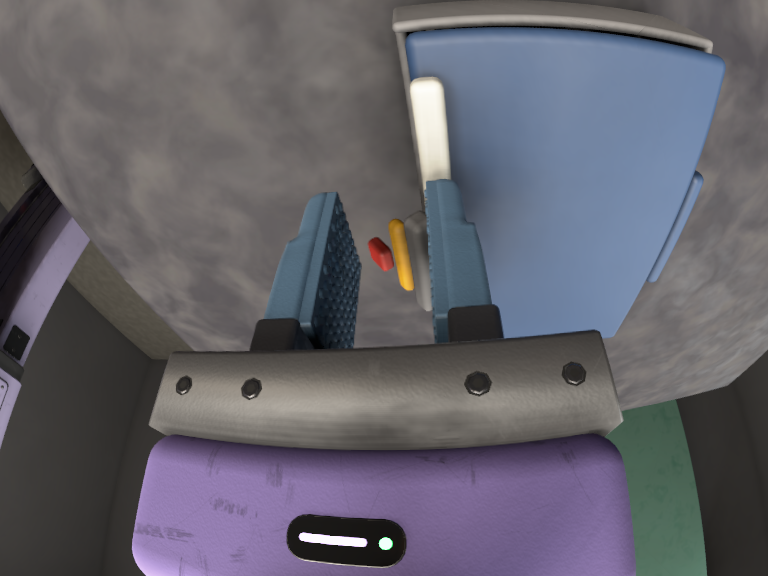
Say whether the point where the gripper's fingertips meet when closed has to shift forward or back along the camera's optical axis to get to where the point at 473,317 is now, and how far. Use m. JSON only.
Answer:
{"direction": "back", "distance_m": 0.053}

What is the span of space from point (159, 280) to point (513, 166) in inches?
10.97

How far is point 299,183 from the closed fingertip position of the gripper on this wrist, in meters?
0.092

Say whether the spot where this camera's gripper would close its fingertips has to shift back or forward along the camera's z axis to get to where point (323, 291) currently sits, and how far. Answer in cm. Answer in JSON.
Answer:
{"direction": "back", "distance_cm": 3.6}

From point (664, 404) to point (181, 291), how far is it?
1.527m

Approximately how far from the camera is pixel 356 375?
67 mm

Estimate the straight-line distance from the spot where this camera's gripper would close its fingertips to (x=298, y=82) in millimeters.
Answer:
88

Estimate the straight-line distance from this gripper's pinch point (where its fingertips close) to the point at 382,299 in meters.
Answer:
0.152

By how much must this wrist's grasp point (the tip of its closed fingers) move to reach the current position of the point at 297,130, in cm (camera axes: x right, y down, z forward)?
(-4.6, -5.8, 4.2)

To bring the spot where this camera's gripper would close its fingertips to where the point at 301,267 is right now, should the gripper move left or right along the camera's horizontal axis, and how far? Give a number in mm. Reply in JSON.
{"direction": "left", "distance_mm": 24}

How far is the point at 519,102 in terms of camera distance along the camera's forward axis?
0.330ft

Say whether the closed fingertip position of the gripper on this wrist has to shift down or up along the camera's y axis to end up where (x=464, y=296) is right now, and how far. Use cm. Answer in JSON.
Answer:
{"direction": "down", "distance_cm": 2.3}

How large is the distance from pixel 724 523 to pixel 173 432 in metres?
2.144

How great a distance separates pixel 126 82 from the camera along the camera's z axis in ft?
0.459

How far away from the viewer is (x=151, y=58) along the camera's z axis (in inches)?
5.21

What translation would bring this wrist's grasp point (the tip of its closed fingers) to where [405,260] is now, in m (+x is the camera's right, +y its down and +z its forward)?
(0.007, 0.010, 0.022)

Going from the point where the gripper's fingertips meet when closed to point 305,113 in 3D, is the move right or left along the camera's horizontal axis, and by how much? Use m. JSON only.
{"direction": "left", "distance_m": 0.040}

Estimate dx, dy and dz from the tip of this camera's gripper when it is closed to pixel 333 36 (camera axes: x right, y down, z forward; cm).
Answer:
(-2.4, -8.7, 0.4)

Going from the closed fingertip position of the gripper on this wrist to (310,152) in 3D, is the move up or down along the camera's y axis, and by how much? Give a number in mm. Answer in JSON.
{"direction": "up", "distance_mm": 49}

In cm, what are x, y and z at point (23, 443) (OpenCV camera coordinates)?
(-171.3, 73.9, 104.6)
